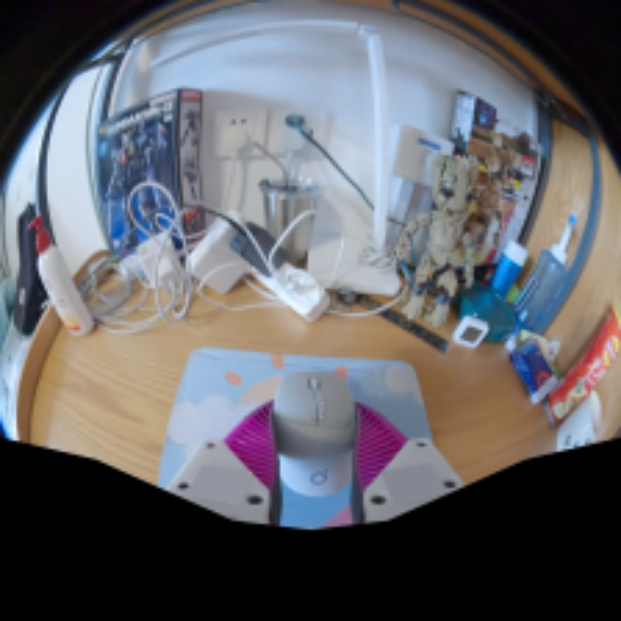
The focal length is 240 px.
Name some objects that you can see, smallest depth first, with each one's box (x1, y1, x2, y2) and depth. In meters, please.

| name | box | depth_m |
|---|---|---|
| blue mouse pad | [158, 349, 432, 530] | 0.222 |
| robot action figure | [396, 155, 480, 327] | 0.236 |
| small white digital thermometer | [452, 316, 491, 349] | 0.280 |
| white power strip | [252, 263, 330, 322] | 0.282 |
| metal tumbler cup | [258, 180, 322, 266] | 0.293 |
| black ruler | [358, 294, 449, 352] | 0.333 |

